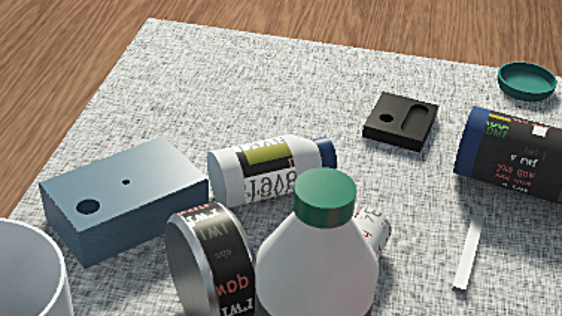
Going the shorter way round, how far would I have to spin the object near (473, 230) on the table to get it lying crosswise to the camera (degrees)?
69 degrees
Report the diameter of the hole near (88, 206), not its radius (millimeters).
16 mm
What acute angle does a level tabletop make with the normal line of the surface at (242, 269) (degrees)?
43 degrees
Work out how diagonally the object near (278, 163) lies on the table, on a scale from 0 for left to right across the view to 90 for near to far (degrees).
23 degrees
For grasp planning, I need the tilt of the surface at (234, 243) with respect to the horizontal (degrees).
25 degrees
